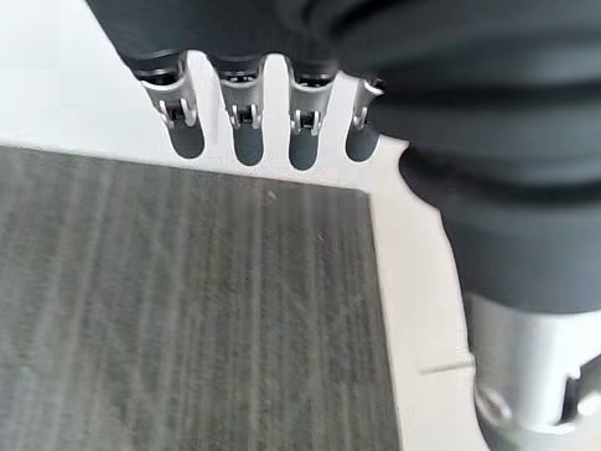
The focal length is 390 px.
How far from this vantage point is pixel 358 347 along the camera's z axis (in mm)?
718

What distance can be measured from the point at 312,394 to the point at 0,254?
57.3 centimetres

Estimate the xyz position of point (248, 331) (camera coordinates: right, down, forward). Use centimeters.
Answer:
(-9.2, 18.9, 68.6)

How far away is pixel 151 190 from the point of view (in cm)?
75.8

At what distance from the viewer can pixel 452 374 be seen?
1.761 ft

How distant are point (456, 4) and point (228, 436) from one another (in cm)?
68.5

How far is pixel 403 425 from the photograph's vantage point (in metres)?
0.655

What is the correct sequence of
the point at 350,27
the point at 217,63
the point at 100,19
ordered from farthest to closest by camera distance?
1. the point at 217,63
2. the point at 100,19
3. the point at 350,27

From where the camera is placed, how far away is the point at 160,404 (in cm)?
60.8

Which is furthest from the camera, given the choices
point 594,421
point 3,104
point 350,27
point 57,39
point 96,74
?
point 3,104

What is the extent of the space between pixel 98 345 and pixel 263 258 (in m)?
0.309

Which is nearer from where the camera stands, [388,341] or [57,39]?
[57,39]

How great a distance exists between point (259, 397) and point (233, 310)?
153 mm

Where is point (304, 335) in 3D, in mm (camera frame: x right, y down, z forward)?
(7, 201, 704)

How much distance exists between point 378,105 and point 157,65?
0.083m

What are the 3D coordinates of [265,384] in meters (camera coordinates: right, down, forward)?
(-0.059, 0.271, 0.654)

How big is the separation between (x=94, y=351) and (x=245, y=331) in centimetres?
24.0

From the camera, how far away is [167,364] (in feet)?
2.081

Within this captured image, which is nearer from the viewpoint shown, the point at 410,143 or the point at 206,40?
the point at 410,143

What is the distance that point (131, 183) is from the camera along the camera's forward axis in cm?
75.6

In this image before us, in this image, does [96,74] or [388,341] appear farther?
[388,341]

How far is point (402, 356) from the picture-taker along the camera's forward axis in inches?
26.84

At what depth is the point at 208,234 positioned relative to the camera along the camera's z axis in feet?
2.451
